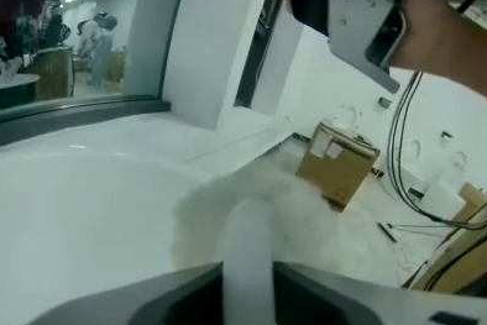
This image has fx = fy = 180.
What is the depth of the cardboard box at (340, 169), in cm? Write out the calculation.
Physical span ≈ 47.9 cm
Edges: (305, 152), (363, 180)
Span in pixels = √((363 − 305)² + (180 − 152)²) = 64 px
Depth = focal length × physical span ÷ span in pixels = 180 × 47.9 ÷ 64 = 134.7 cm
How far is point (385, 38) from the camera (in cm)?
10.0
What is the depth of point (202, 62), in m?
0.701
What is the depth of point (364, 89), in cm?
224.3
